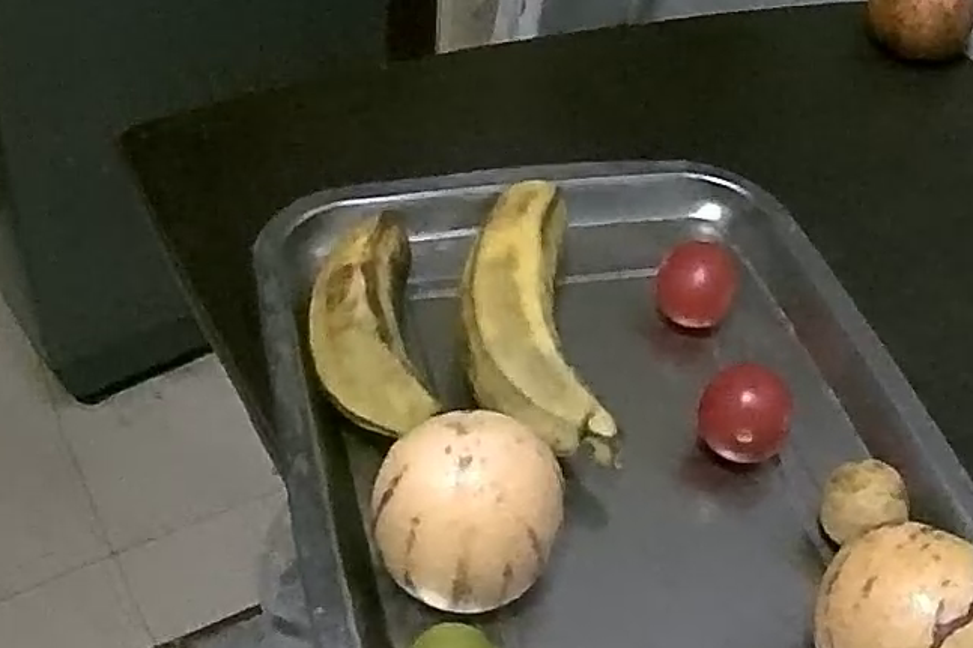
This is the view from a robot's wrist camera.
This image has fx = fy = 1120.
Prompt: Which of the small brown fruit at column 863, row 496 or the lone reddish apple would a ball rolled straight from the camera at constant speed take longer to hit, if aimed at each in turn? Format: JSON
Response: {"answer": "the lone reddish apple"}

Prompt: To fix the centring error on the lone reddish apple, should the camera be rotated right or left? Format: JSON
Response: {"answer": "right"}

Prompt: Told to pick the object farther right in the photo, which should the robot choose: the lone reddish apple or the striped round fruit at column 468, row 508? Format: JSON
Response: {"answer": "the lone reddish apple"}

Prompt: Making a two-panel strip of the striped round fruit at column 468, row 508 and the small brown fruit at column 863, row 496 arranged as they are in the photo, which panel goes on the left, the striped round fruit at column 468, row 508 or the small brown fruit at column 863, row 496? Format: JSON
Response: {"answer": "the striped round fruit"}

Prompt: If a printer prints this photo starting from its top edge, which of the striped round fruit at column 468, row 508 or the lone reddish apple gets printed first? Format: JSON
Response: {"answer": "the lone reddish apple"}

